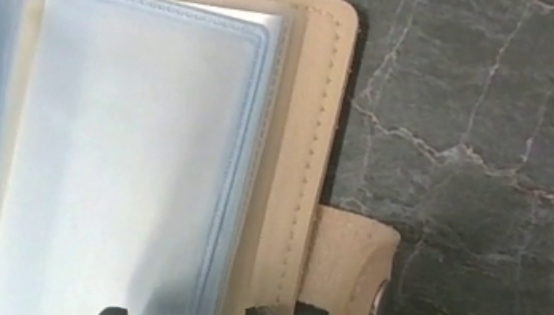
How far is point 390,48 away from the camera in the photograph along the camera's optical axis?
0.472 feet

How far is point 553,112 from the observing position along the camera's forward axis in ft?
0.446

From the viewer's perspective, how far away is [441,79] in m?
0.141

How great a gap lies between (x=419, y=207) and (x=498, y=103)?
2.4cm

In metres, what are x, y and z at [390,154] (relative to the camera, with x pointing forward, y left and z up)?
(0.144, -0.022, 0.000)

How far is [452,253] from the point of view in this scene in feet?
0.464

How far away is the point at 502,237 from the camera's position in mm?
139

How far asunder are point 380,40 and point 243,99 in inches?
1.16

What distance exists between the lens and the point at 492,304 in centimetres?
14.0

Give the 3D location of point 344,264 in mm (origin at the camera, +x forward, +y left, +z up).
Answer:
(146, -14, -23)

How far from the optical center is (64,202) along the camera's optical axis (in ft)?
0.515

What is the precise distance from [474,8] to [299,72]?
35mm

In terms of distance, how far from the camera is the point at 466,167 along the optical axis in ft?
0.461

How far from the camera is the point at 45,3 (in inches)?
6.19

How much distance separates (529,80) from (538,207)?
0.024 m

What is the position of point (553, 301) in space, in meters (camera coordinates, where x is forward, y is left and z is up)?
(0.137, -0.052, -0.028)
